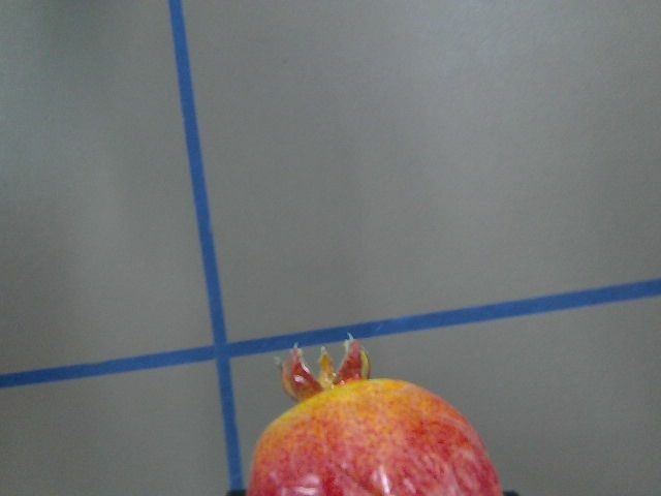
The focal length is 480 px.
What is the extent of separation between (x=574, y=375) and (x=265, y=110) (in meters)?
0.266

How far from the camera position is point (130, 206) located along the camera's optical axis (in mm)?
345

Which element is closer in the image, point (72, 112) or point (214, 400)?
point (214, 400)

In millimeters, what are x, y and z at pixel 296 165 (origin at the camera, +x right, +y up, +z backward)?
(-23, 55, -327)

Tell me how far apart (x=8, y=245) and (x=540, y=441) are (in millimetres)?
400

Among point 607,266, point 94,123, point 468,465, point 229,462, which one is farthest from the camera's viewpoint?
point 94,123

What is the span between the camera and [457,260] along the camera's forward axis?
1.013ft

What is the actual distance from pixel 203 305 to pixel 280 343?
2.39 inches

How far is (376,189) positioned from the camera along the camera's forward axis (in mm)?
319

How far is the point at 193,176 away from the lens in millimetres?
339

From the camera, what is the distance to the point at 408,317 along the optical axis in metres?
0.312

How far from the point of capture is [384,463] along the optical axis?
0.138 metres

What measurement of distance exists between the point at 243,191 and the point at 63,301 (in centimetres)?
15.8

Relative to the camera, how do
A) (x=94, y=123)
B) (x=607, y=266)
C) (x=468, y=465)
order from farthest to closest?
(x=94, y=123) → (x=607, y=266) → (x=468, y=465)

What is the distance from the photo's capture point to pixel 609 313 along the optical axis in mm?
294

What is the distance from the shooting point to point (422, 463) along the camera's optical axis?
14.2cm

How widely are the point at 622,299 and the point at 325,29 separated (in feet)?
0.854

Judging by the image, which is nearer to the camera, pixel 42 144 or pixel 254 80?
pixel 254 80

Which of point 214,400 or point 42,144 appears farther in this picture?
point 42,144

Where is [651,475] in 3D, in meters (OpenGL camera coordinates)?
(0.194, -0.139, -0.287)

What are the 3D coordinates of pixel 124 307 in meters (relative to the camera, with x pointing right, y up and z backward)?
(-0.148, -0.044, -0.343)

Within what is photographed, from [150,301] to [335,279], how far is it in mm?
134

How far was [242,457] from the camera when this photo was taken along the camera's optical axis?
1.066 feet
